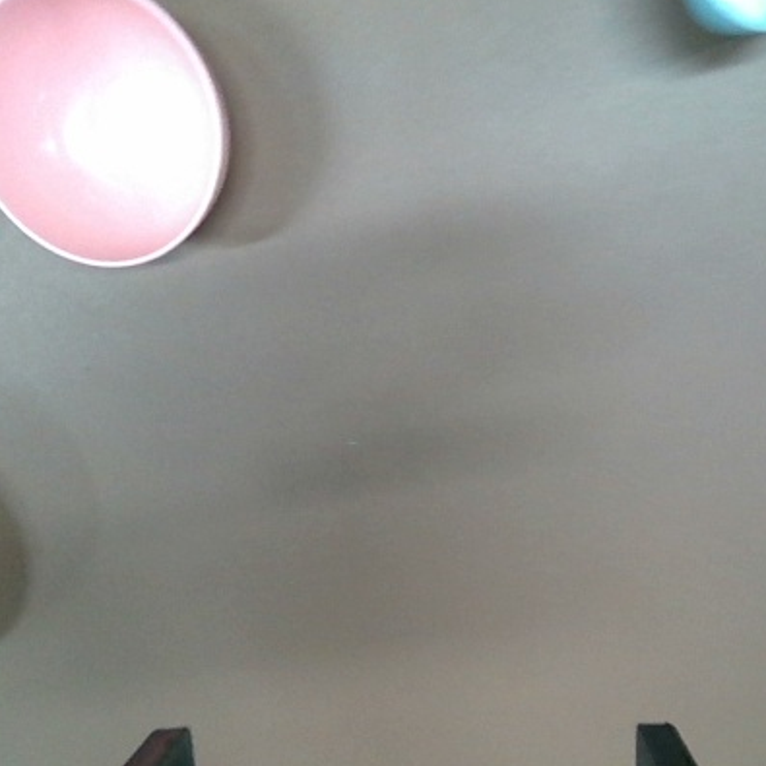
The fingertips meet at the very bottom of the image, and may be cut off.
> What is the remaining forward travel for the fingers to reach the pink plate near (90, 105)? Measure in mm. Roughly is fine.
Estimated 283 millimeters.
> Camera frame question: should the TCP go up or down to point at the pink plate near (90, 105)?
I'd say up.
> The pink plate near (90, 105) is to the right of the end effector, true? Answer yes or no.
no
